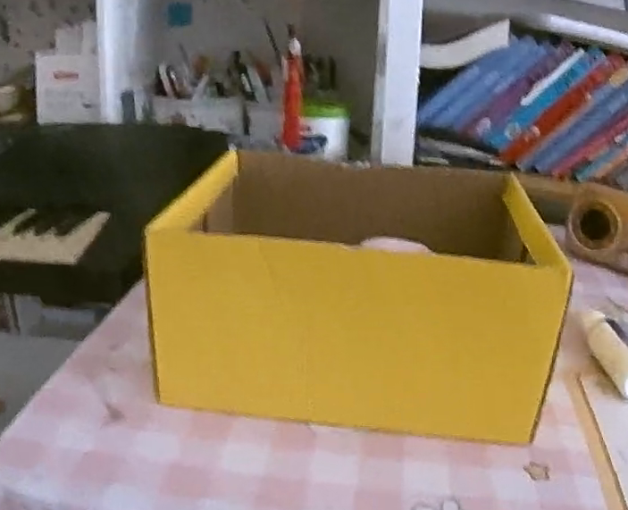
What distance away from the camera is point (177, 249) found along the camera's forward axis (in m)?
0.36

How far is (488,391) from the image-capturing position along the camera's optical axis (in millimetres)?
367

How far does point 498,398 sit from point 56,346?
89.5 centimetres

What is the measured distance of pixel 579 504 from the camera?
0.33m

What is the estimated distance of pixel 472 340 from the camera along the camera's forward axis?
0.35m

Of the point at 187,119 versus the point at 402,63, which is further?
the point at 187,119

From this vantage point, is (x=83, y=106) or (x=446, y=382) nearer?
(x=446, y=382)

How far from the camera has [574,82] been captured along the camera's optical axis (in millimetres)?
816

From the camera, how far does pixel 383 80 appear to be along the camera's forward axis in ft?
2.56

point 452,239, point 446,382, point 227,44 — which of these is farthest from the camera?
point 227,44

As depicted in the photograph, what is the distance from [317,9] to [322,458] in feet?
2.72

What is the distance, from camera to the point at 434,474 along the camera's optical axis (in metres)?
0.35

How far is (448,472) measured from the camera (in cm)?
35.3

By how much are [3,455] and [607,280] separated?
57.4cm

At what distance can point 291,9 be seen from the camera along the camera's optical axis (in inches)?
40.32

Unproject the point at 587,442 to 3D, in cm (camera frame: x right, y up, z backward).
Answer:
(17.3, -11.2, -38.3)

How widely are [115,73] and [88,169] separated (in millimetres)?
229

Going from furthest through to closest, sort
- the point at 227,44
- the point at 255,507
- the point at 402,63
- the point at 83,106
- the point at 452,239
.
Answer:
1. the point at 227,44
2. the point at 83,106
3. the point at 402,63
4. the point at 452,239
5. the point at 255,507

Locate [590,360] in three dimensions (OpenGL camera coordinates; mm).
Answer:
(215, -75, -482)

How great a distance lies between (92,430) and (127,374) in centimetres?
6.2

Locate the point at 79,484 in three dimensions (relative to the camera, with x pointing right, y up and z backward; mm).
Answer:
(-125, -120, -325)

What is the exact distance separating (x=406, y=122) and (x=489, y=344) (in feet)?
1.59

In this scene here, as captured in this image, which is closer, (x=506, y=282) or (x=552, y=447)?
(x=506, y=282)
